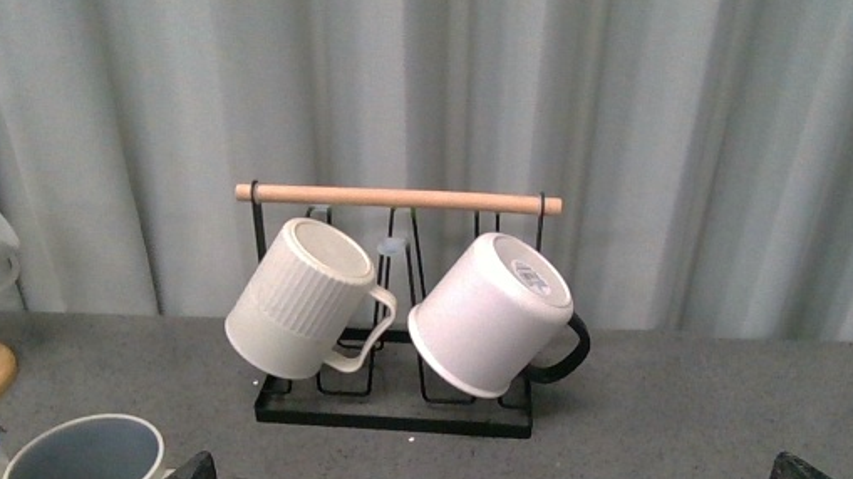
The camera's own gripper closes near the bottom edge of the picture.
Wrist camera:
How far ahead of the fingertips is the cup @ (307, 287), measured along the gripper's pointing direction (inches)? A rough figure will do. 13 in
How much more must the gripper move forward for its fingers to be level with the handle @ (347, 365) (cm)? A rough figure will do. 36 cm
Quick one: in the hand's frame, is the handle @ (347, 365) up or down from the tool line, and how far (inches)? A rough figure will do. 9 in down
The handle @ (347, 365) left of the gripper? yes
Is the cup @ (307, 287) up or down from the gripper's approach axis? down
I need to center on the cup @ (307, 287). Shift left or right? left
